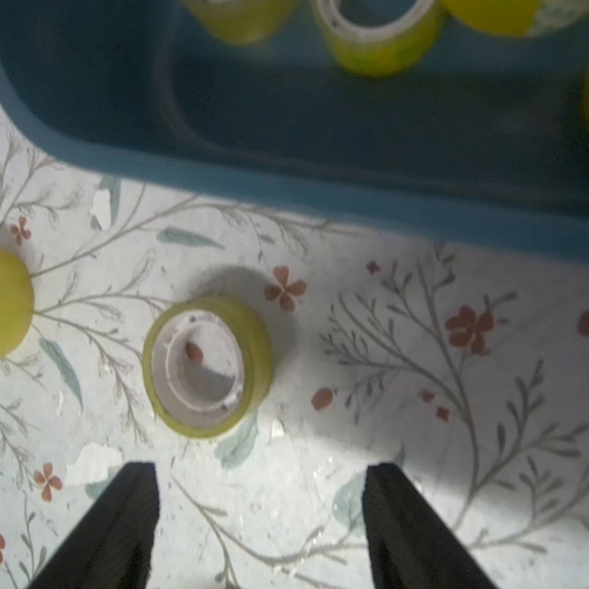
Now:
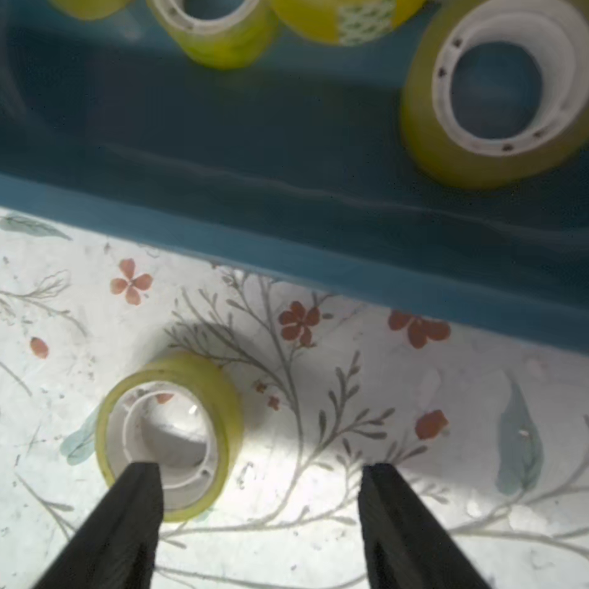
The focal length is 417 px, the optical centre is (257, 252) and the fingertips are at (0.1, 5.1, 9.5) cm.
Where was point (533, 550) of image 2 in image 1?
out of view
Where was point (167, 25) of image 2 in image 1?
[331, 36]
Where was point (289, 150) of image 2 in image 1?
[453, 149]
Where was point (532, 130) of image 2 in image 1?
out of view
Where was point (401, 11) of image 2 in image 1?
out of view
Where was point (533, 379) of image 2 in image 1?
out of view
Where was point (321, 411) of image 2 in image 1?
[499, 424]
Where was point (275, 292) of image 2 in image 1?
[441, 297]
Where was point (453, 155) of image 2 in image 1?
out of view
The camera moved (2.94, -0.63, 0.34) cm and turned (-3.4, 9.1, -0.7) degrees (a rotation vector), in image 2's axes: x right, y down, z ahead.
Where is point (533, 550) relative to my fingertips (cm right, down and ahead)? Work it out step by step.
In image 1: out of view, so can't triangulate
Estimated depth ≈ 11.7 cm
Right of the camera ≈ 7.8 cm
Down from the camera ≈ 7.8 cm
Offset = (right, down, depth) - fingertips = (7.8, 7.8, 11.7) - (0.1, 5.1, 9.5) = (7.7, 2.7, 2.2) cm
Between the fingers? no
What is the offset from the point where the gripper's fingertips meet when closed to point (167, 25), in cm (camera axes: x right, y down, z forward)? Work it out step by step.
In image 1: (331, 36)
Lens distortion: small
Without the rotation = (331, 36) rotated by (3.4, -9.1, 0.7) degrees = (268, 8)
Parallax in x = 268 - 167 = 101 px
Pixels from centre = 268 - 257 = 11 px
Depth = (focal length × move right - pixels from centre × move ahead) / parallax = (417 × 2.94 - 11 × 0.34) / 101 = (1225.98 - 3.74) / 101 = 1222.24 / 101 = 12.1 cm
Right of the camera ≈ -2.7 cm
Down from the camera ≈ -6.1 cm
Offset = (right, down, depth) - fingertips = (-2.7, -6.1, 12.1) - (0.1, 5.1, 9.5) = (-2.8, -11.2, 2.6) cm
Between the fingers? no
